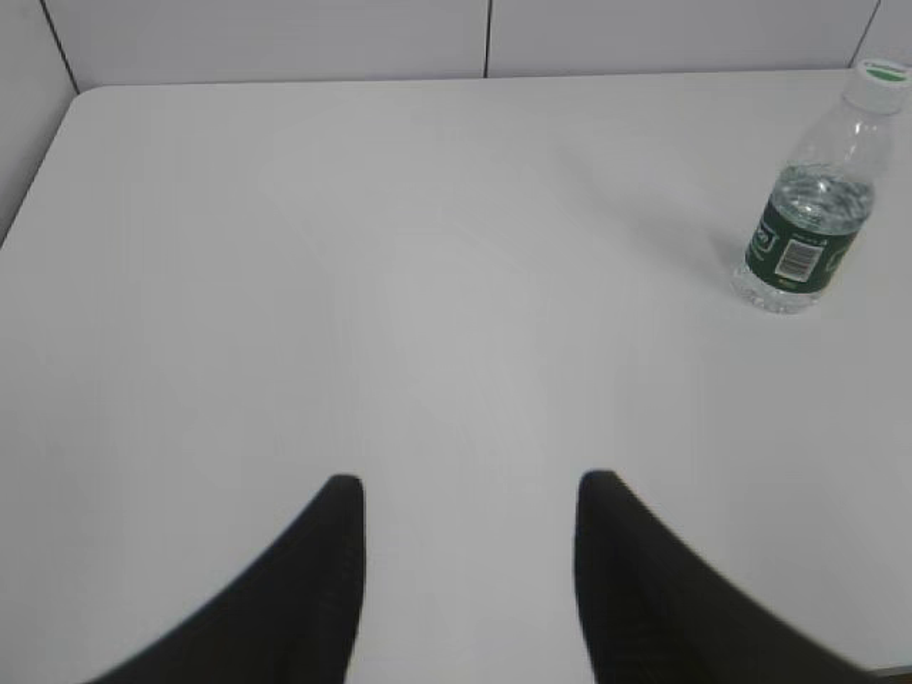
Query: What's the forward offset of the cap at <882, 73> from the fingertips along the tool axis? Tell me briefly.
Result: The axial distance from the jaws to the cap at <882, 73> is 34.9 cm.
Query: What's the forward offset of the bottle at <808, 227> from the fingertips along the tool axis? Tell me briefly.
Result: The axial distance from the jaws to the bottle at <808, 227> is 35.6 cm.
Query: In which direction and by how much should the end effector translate sideways to align with the cap at <882, 73>? Tell me briefly.
Result: The side-to-side move that centers the gripper on the cap at <882, 73> is 25.0 cm right.
